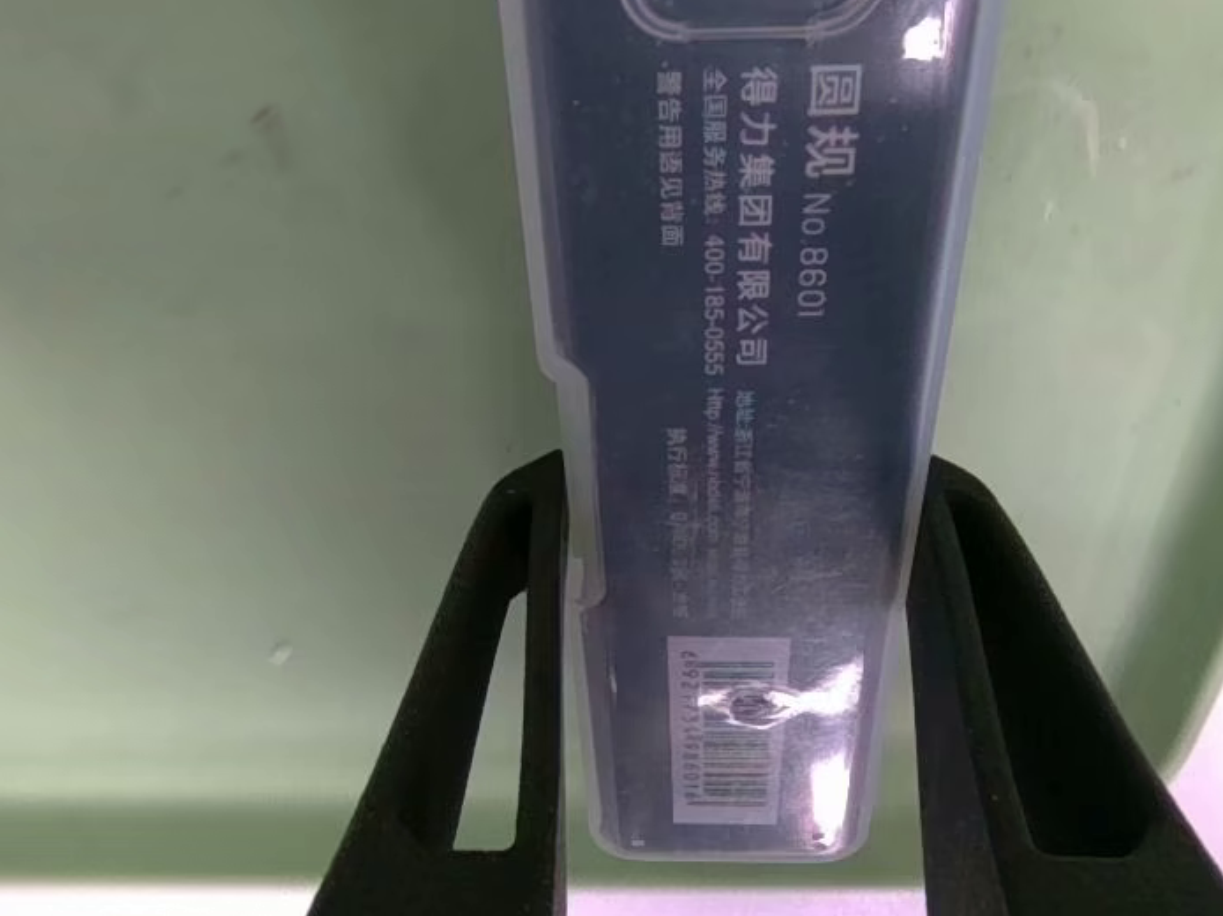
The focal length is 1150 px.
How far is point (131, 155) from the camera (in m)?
0.114
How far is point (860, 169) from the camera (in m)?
0.085
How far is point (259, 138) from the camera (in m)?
0.113
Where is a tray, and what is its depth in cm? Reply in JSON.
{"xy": [18, 390], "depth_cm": 13.3}
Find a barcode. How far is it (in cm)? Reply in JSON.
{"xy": [730, 672], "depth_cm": 11.9}
